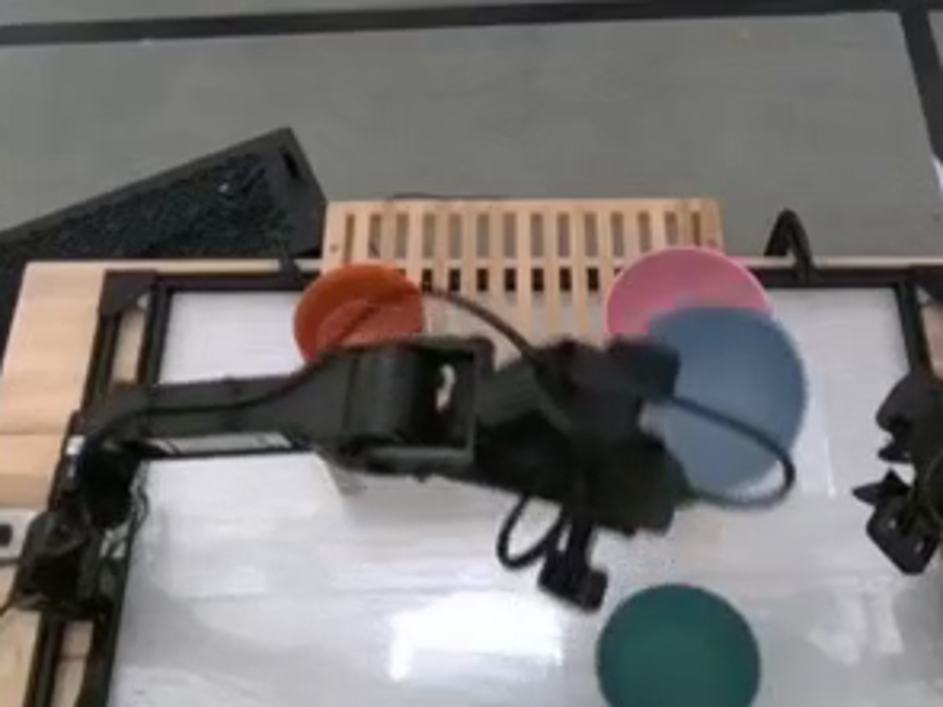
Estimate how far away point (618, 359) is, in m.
0.685
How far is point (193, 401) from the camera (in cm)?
62.5
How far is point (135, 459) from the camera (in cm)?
63.9
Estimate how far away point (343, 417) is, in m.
0.578
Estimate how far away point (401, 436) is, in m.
0.576
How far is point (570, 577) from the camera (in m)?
0.672
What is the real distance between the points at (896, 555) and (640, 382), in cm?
24.5
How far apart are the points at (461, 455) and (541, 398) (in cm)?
5.8
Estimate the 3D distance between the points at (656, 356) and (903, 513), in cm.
23.3
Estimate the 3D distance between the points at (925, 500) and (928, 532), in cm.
2.6
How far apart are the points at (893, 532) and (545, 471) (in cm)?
27.8
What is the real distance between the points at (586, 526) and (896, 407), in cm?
24.5
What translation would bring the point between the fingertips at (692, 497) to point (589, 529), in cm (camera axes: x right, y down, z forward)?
-7.8, 1.8, -4.8
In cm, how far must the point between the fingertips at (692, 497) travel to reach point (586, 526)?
9.6
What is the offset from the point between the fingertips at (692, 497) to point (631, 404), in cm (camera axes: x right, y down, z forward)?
-5.0, -6.6, -5.3
